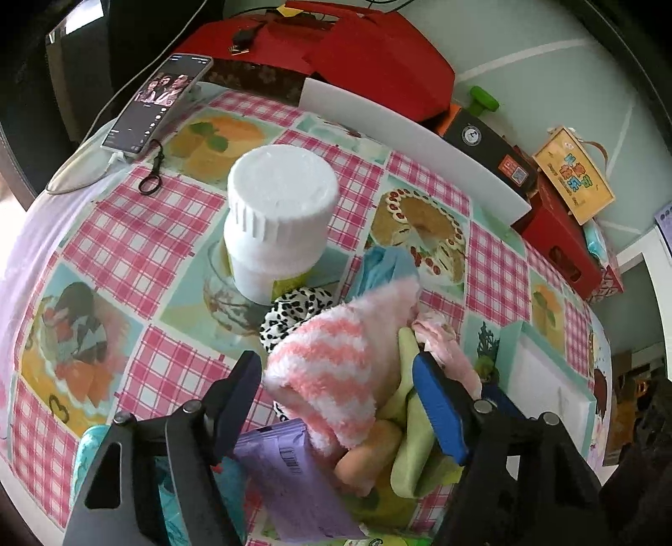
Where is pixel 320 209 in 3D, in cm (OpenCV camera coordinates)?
(-0.6, -3.2, 10.2)

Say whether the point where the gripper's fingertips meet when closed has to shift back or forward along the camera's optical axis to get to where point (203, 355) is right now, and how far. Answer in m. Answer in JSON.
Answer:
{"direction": "forward", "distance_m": 0.024}

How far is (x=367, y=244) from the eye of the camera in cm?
22.7

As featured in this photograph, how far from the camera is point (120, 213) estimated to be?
0.163 meters

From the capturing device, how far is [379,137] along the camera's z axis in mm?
324

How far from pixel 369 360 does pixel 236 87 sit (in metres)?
0.596

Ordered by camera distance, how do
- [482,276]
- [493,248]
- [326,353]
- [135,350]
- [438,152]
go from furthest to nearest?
1. [438,152]
2. [493,248]
3. [482,276]
4. [135,350]
5. [326,353]

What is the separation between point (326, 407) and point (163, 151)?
0.281 m

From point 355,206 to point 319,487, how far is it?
23.0cm

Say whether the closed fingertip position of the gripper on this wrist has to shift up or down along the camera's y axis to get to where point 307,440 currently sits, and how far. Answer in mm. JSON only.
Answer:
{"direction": "down", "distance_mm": 45}

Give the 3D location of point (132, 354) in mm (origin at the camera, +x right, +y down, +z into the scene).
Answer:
(-143, 46, 137)

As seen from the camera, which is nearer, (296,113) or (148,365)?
(148,365)

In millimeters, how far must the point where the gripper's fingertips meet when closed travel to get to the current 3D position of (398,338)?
41

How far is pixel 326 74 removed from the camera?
0.276 meters

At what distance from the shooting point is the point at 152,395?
0.133m

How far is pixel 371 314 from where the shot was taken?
14.1cm

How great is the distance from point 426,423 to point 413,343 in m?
0.047

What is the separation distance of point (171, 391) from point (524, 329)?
32.4 cm

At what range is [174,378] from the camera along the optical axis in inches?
5.59

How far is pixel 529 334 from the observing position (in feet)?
0.722

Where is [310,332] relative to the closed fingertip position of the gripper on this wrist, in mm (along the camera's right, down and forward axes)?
(-11, -16, -17)

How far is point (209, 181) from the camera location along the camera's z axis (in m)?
0.204

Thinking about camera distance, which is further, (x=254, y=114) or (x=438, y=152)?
(x=438, y=152)

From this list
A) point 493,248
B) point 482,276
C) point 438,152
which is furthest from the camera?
point 438,152

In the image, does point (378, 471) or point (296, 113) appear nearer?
point (378, 471)

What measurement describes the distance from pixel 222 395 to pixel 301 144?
259 millimetres

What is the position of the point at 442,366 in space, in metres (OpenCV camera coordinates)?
(0.056, 0.040, 0.122)
